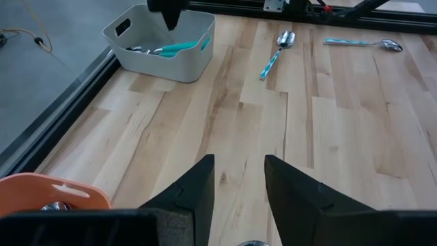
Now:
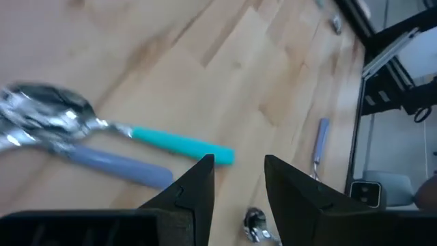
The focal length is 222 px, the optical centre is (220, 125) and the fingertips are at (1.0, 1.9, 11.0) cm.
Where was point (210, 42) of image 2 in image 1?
[304, 146]
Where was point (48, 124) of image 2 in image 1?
out of view
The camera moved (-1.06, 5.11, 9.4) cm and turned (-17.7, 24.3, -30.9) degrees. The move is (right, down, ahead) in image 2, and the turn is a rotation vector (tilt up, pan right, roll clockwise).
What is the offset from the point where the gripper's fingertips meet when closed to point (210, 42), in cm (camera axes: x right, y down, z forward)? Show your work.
Match in image 1: (304, 146)
Lens distortion: small
Without the rotation = (304, 146) rotated by (17.7, -24.3, 30.9) degrees = (206, 93)
Shift in y = 93 - 42 = 51 px
Pixels from centre = 93 - 125 = -32 px
Depth = (focal length * move down - pixels from centre * move ahead) / shift = (222 * 5.11 - (-32) * 9.4) / 51 = (1134.42 - (-300.8)) / 51 = 1435.22 / 51 = 28.1 cm
Right of the camera = (x - centre x) * depth / focal length = (210 - 220) * 28.1 / 222 = -1.3 cm
Down from the camera = (y - centre y) * depth / focal length = (42 - 125) * 28.1 / 222 = -10.5 cm
From the fingertips = (right, down, depth) - fingertips = (-1.3, -10.5, 28.1) - (1.0, 1.9, 11.0) = (-2.3, -12.4, 17.1) cm
Would the fingertips close on that exact spot? no
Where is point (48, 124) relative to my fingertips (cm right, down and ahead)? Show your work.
Match in image 1: out of view, so can't triangulate
Estimated depth: about 15.4 cm
Right of the camera: about -12.1 cm
Down from the camera: about 0.0 cm
From the fingertips = (right, down, depth) - fingertips = (-12.1, 0.0, 15.4) - (1.0, 1.9, 11.0) = (-13.1, -1.9, 4.4) cm
Would the fingertips close on that exact spot? no
